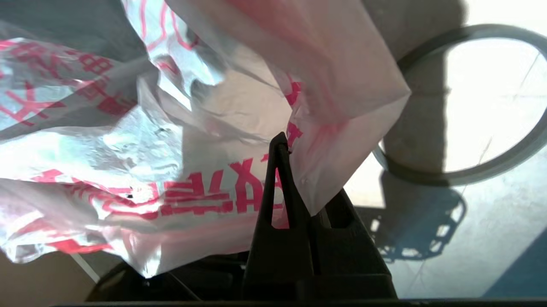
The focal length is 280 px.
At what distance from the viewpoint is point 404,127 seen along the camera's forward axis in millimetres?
437

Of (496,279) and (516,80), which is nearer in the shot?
(516,80)

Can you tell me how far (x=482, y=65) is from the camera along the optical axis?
35.4cm

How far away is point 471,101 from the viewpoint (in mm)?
380

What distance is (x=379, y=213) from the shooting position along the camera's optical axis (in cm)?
54.9

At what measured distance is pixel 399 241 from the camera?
0.569 meters

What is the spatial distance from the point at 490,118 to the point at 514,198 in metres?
0.158

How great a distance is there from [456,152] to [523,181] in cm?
11.0

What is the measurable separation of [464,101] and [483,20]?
0.345 ft

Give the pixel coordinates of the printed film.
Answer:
(316, 127)

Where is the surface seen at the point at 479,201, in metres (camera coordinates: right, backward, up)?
(0.349, -0.463, -0.081)

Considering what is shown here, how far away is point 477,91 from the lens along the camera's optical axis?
37.1 cm

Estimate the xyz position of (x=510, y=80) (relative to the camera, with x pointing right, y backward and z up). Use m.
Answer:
(0.304, -0.352, 0.095)

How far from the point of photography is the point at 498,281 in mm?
550

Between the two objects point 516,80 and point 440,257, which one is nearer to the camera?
point 516,80

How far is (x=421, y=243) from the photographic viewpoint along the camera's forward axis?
1.814 feet

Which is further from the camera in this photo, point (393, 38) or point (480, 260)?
point (480, 260)

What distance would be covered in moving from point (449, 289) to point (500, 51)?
0.505 m
